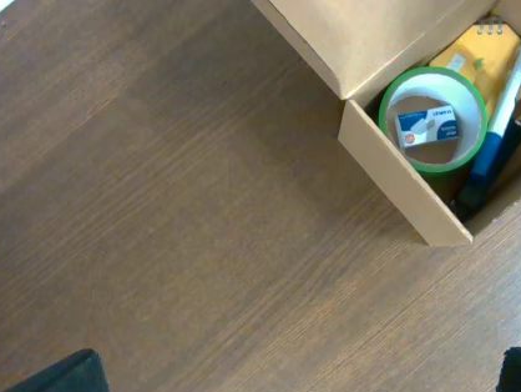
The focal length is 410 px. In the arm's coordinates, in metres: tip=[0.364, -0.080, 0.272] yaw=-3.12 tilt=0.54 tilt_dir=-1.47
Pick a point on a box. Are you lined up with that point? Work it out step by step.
Box: pixel (363, 39)
Spot straight below the gripper: (320, 288)
Error right in the image: about 0.031 m
Error up in the image: about 0.183 m
Image right, in the arm's axes = (cos(yaw), sin(yaw)) = (cos(-3.12), sin(-3.12)) = (-1.000, -0.022)
Image up, in the arm's axes = (-sin(yaw), cos(yaw)) = (0.022, -1.000)
Move = error right * image right + error up * image up = 0.031 * (-1.000, -0.022) + 0.183 * (0.022, -1.000) = (-0.027, -0.184) m
Goal = tip + move = (0.364, -0.080) + (-0.027, -0.184) = (0.337, -0.264) m
Length of the move = sqrt((-0.027)^2 + (-0.184)^2) = 0.186 m
Lined up (within 0.02 m)? 0.186 >= 0.02, so no
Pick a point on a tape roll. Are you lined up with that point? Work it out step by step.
Tape roll: pixel (435, 83)
Spot straight below the gripper: (320, 288)
Error right in the image: about 0.100 m
Error up in the image: about 0.182 m
Image right, in the arm's axes = (cos(yaw), sin(yaw)) = (cos(-3.12), sin(-3.12)) = (-1.000, -0.022)
Image up, in the arm's axes = (-sin(yaw), cos(yaw)) = (0.022, -1.000)
Move = error right * image right + error up * image up = 0.100 * (-1.000, -0.022) + 0.182 * (0.022, -1.000) = (-0.096, -0.184) m
Goal = tip + move = (0.364, -0.080) + (-0.096, -0.184) = (0.268, -0.264) m
Length of the move = sqrt((-0.096)^2 + (-0.184)^2) = 0.208 m
Lined up (within 0.02 m)? 0.208 >= 0.02, so no
